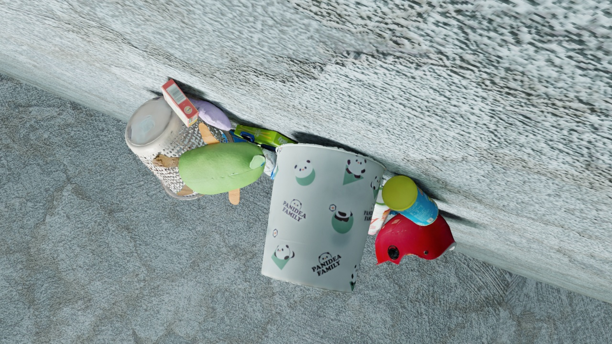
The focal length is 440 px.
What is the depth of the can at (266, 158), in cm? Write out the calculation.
Opposite edges: (253, 157), (276, 168)
Actual span across the view ≈ 6.9 cm
Span in the image = sqrt((276 - 253)^2 + (168 - 157)^2) = 25 px
Depth = focal length * actual span / span in the image = 440 * 6.9 / 25 = 121.4 cm
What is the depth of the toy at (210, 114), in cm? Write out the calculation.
Opposite edges: (189, 100), (231, 128)
Actual span across the view ≈ 10.4 cm
Span in the image = sqrt((231 - 189)^2 + (128 - 100)^2) = 50 px
Depth = focal length * actual span / span in the image = 440 * 10.4 / 50 = 91.5 cm
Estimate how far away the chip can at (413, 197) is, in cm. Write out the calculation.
Opposite edges: (387, 180), (431, 223)
Actual span across the view ≈ 13.4 cm
Span in the image = sqrt((431 - 387)^2 + (223 - 180)^2) = 62 px
Depth = focal length * actual span / span in the image = 440 * 13.4 / 62 = 95.1 cm
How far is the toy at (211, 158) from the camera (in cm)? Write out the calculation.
Opposite edges: (152, 159), (239, 195)
Actual span across the view ≈ 20.7 cm
Span in the image = sqrt((239 - 152)^2 + (195 - 159)^2) = 94 px
Depth = focal length * actual span / span in the image = 440 * 20.7 / 94 = 96.9 cm
